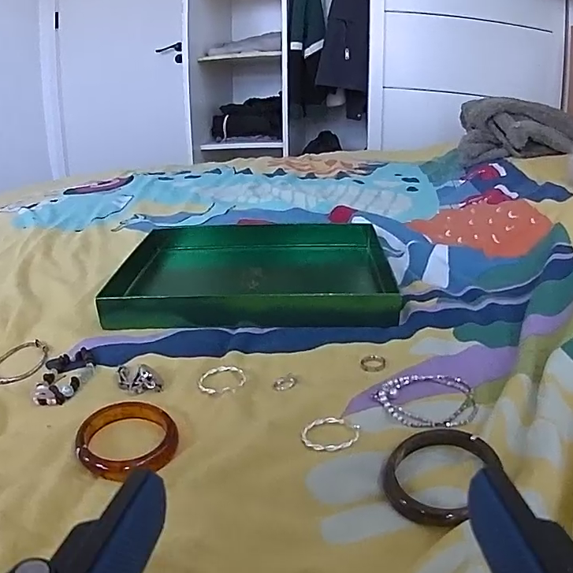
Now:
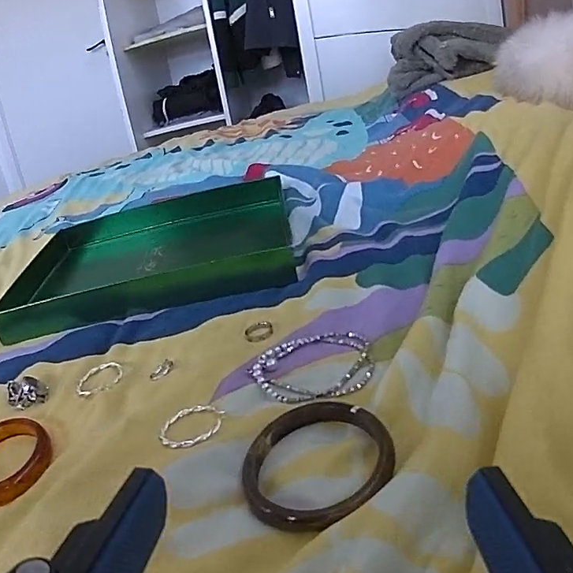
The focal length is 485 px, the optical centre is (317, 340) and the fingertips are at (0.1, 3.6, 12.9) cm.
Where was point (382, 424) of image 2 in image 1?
[495, 452]
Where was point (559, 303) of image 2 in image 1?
out of view
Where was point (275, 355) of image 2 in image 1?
[394, 386]
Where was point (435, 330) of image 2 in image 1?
[526, 386]
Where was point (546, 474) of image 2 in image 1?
out of view
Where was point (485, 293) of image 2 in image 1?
[567, 363]
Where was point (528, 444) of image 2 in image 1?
out of view
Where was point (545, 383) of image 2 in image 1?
out of view
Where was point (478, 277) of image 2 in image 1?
[563, 349]
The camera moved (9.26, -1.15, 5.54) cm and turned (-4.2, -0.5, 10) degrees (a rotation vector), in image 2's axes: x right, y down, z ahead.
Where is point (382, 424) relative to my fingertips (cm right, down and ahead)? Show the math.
Match in image 1: (495, 452)
Lens distortion: too large to triangulate
Depth ~ 24.0 cm
Right of the camera = (x - centre x) * depth / focal length = (382 - 317) * 24.0 / 485 = 3.2 cm
Down from the camera = (y - centre y) * depth / focal length = (424 - 340) * 24.0 / 485 = 4.2 cm
Offset = (right, down, depth) - fingertips = (3.2, 4.2, 24.0) - (0.1, 3.6, 12.9) = (3.1, 0.6, 11.1) cm
Between the fingers? no
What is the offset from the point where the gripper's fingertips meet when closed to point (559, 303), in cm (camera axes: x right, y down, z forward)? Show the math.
Match in image 1: out of view, so can't triangulate
Depth ~ 20.9 cm
Right of the camera ~ 11.5 cm
Down from the camera ~ -1.8 cm
Offset = (right, down, depth) - fingertips = (11.5, -1.8, 20.9) - (0.1, 3.6, 12.9) = (11.4, -5.4, 8.0) cm
Between the fingers? no
